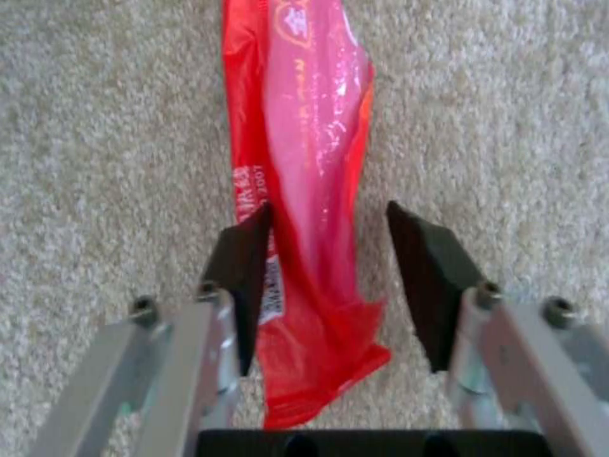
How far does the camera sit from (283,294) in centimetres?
12.2

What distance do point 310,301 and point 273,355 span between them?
0.022m

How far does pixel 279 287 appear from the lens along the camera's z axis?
123mm

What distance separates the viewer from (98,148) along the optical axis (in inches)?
5.75

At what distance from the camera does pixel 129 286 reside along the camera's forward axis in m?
0.140

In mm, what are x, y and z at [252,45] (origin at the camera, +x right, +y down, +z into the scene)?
(-24, -60, 135)

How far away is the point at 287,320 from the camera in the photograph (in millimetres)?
121

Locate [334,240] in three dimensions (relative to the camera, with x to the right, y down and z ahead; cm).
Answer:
(1.2, 0.5, 12.8)

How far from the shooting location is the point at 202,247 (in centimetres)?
14.3

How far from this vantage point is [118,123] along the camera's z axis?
0.147 m

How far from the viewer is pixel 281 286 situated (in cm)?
12.3

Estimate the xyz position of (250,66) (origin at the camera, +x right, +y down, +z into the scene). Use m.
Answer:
(-0.025, -0.052, 0.135)

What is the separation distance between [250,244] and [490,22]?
0.137 m

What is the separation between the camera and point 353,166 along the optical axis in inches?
5.01

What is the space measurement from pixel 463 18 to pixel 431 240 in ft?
0.315
